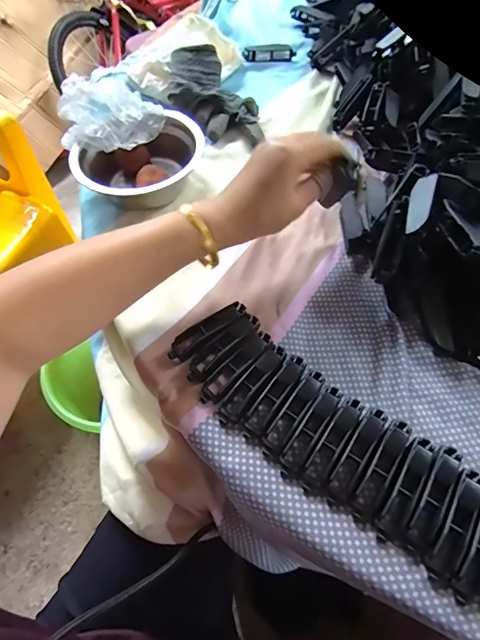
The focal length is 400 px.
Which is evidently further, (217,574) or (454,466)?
(217,574)

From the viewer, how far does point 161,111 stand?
452mm

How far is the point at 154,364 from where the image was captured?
1.131 ft

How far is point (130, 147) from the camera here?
17.27 inches

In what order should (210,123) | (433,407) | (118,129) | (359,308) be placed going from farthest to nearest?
(210,123)
(118,129)
(359,308)
(433,407)

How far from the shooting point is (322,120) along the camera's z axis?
0.50 meters

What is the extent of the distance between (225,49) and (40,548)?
3.688 ft

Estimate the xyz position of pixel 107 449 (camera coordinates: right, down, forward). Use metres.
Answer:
(-0.139, 0.136, 0.424)

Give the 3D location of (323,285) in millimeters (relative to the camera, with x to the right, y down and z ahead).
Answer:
(80, -32, 383)

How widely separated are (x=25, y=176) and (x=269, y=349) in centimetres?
99.5

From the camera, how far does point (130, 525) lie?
374mm

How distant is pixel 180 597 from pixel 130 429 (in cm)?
20.3

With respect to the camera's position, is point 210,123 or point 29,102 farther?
point 29,102

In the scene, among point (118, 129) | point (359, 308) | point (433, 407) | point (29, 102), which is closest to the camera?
point (433, 407)

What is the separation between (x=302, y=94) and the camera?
21.22 inches

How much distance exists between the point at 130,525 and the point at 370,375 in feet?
0.84

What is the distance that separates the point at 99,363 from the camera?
0.46 m

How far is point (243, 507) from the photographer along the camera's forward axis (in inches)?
11.63

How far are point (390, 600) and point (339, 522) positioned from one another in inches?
2.07

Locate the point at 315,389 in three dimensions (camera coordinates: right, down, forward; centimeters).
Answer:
(5.9, 5.5, 31.5)

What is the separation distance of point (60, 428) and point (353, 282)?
1.00 meters

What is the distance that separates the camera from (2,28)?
5.510 feet

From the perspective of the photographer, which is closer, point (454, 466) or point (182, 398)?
point (454, 466)
